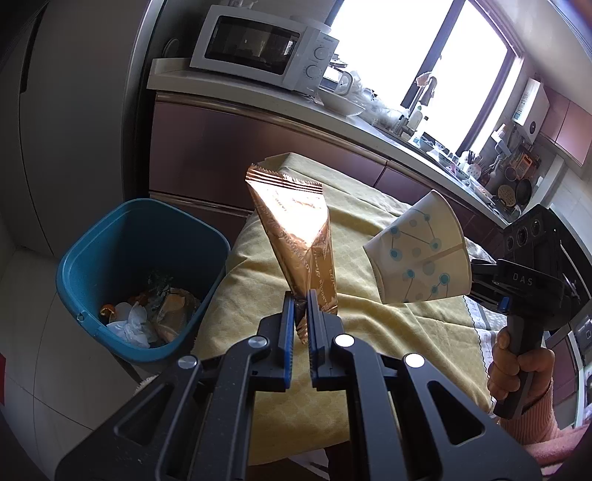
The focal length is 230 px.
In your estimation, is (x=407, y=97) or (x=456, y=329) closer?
(x=456, y=329)

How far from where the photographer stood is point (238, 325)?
0.515 feet

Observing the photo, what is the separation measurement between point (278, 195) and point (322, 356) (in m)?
0.097

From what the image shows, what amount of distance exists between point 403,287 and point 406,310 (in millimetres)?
95

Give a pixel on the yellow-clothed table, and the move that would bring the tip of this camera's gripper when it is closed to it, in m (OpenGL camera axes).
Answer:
(407,332), offset (0.116, -0.063, -0.076)

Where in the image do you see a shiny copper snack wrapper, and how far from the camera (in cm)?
[296,237], 12.9 cm

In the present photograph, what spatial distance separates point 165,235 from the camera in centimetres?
29.7

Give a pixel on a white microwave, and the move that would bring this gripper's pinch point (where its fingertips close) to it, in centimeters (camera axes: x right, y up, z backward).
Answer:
(259, 48), offset (-12.0, 63.4, -39.0)

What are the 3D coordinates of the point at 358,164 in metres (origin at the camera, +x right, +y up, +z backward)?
(0.186, 0.229, -0.653)

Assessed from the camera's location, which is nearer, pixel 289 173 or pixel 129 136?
pixel 289 173

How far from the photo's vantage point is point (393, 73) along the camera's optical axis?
976 millimetres

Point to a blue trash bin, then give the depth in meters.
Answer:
[141,278], 0.327 meters

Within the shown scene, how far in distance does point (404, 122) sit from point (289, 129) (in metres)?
0.838

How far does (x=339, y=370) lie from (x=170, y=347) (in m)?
0.160

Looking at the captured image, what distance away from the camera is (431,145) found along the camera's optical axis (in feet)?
3.851

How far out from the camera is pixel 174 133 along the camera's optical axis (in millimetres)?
500

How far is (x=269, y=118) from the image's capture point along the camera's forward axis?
1.715 feet

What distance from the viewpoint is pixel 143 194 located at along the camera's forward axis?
620mm

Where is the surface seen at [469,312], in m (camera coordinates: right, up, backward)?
(0.293, -0.124, -0.292)

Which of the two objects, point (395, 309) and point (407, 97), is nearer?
point (395, 309)

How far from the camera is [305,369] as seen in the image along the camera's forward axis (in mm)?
149
